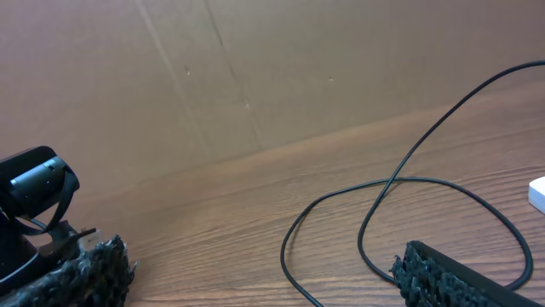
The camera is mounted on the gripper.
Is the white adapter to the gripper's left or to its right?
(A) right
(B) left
(A) right

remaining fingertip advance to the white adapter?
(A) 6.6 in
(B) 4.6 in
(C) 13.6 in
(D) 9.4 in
(A) 6.6 in

